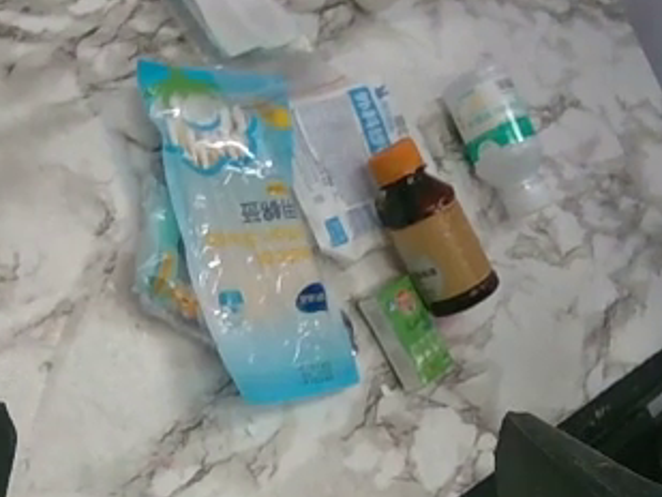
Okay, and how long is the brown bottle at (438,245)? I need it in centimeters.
9.7 centimeters
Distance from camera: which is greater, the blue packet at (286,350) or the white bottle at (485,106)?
the white bottle
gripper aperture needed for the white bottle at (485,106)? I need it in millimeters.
46 millimeters
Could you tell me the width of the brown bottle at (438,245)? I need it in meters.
0.041 meters
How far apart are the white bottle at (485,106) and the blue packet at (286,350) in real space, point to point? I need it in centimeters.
24.2 centimeters
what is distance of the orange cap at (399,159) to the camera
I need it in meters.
0.461 meters
